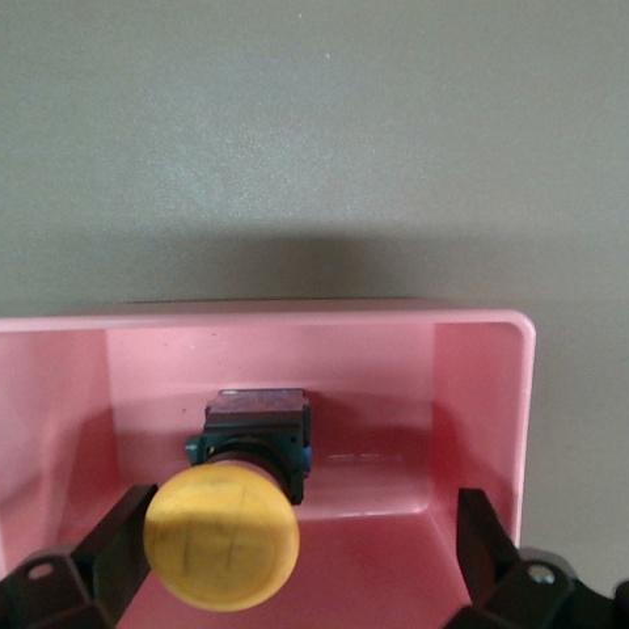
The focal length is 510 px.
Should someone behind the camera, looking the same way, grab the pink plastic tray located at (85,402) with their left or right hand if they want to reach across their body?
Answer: right
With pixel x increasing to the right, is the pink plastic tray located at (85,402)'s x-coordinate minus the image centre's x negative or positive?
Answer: negative
